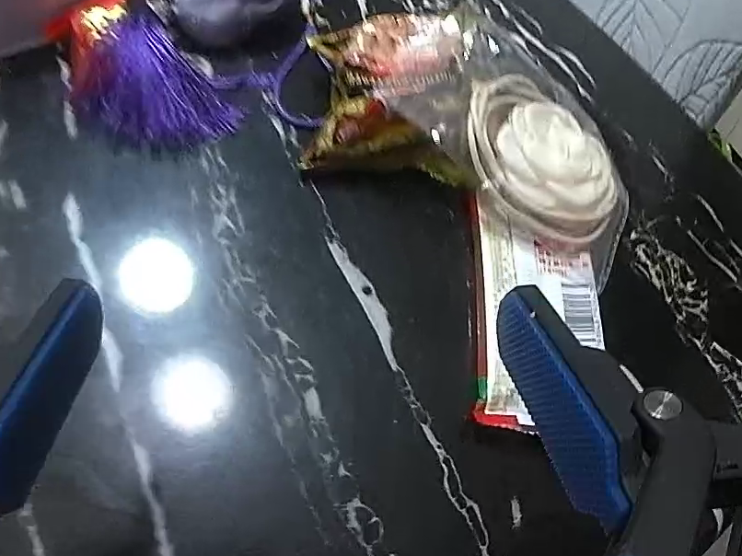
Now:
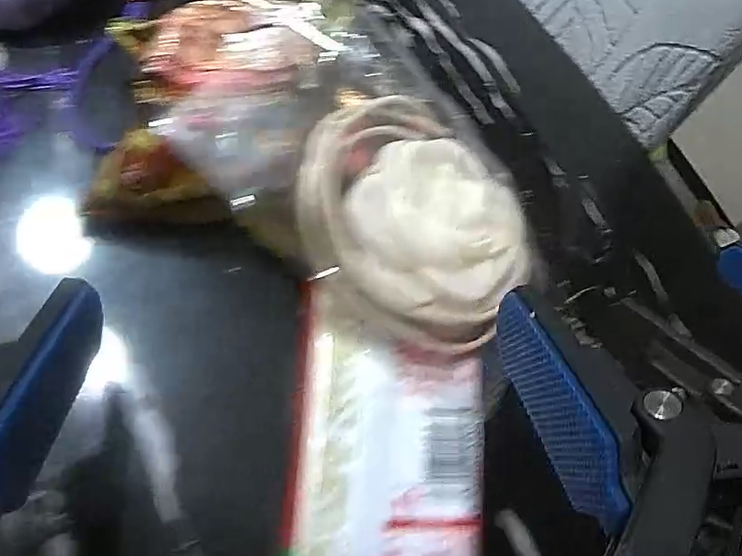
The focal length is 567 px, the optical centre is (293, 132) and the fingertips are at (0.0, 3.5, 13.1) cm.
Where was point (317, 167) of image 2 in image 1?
[474, 119]
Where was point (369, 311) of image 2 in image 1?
[515, 216]
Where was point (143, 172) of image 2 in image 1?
[354, 130]
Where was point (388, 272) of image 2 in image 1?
[526, 187]
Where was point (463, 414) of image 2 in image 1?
[584, 288]
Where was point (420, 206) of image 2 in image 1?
[542, 143]
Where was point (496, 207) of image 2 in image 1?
[591, 147]
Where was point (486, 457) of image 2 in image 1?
[602, 321]
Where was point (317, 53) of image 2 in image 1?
[462, 49]
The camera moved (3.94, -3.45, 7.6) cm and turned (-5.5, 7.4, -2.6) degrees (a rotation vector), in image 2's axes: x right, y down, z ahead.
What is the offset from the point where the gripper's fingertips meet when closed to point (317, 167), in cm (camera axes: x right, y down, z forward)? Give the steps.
Same point in image 1: (474, 119)
Lens distortion: small
With the camera's turn undone = (474, 119) rotated by (5.5, -7.4, 2.6) degrees = (399, 72)
Shift in y = 72 − 167 = -95 px
Pixels from centre = 72 − 132 = -60 px
Depth = (focal length × move down − pixels from centre × move ahead) ÷ shift = (567 × (-3.45) − (-60) × 7.6) ÷ (-95) = (-1956.15 − (-456)) ÷ (-95) = -1500.15 ÷ (-95) = 15.8 cm
Right of the camera = (x − centre x) × depth ÷ focal length = (317 − 293) × 15.8 ÷ 567 = 0.7 cm
Down from the camera = (y − centre y) × depth ÷ focal length = (167 − 132) × 15.8 ÷ 567 = 1.0 cm
From the fingertips = (right, down, depth) − fingertips = (0.7, 1.0, 15.8) − (0.0, 3.5, 13.1) = (0.7, -2.5, 2.7) cm
Between the fingers? no
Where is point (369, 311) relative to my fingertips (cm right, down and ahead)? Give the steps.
Same point in image 1: (515, 216)
Lens distortion: significant, but it mostly cancels in the depth
With the camera's turn undone = (515, 216) rotated by (5.5, -7.4, 2.6) degrees = (430, 167)
Shift in y = 167 − 311 = -144 px
Pixels from centre = 167 − 132 = 35 px
Depth = (focal length × move down − pixels from centre × move ahead) ÷ shift = (567 × (-3.45) − 35 × 7.6) ÷ (-144) = (-1956.15 − 266) ÷ (-144) = -2222.15 ÷ (-144) = 15.4 cm
Right of the camera ≈ 2.2 cm
Down from the camera ≈ 5.1 cm
From the fingertips = (right, down, depth) − fingertips = (2.2, 5.1, 15.4) − (0.0, 3.5, 13.1) = (2.2, 1.6, 2.3) cm
Between the fingers? no
